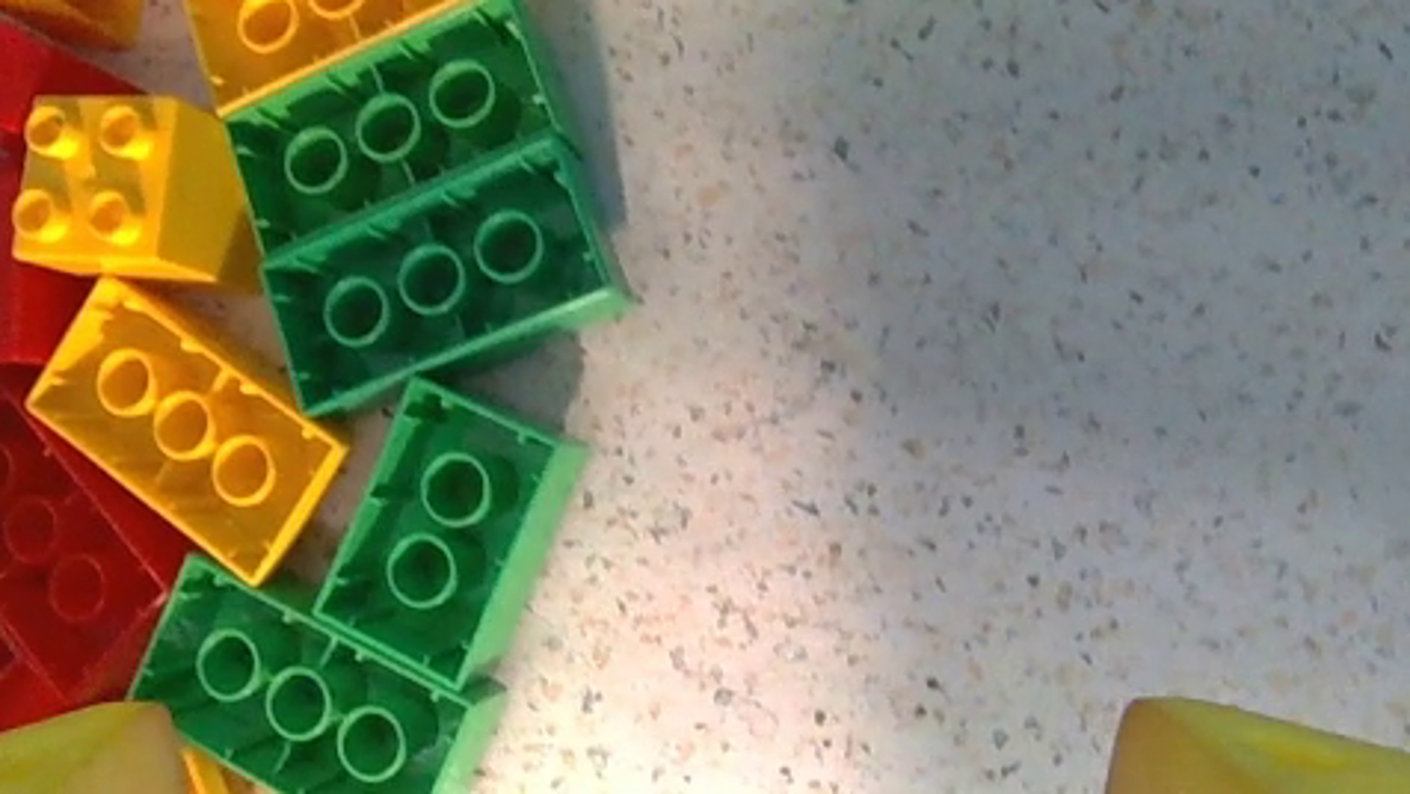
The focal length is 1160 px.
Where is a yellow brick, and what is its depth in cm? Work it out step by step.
Pixel: (131, 185)
Opposite edges: (132, 275), (148, 98)
Span in pixels = sqrt((148 - 132)^2 + (275 - 98)^2) = 178 px
Actual span ≈ 3.3 cm
Depth = focal length * actual span / span in pixels = 1160 * 3.3 / 178 = 21.5 cm
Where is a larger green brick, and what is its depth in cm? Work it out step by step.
Pixel: (315, 718)
Opposite edges: (157, 631), (468, 782)
Span in pixels = sqrt((468 - 157)^2 + (782 - 631)^2) = 346 px
Actual span ≈ 6.6 cm
Depth = focal length * actual span / span in pixels = 1160 * 6.6 / 346 = 22.1 cm
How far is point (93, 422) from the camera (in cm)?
23.0
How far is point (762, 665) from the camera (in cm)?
21.5
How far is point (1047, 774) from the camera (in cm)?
20.1
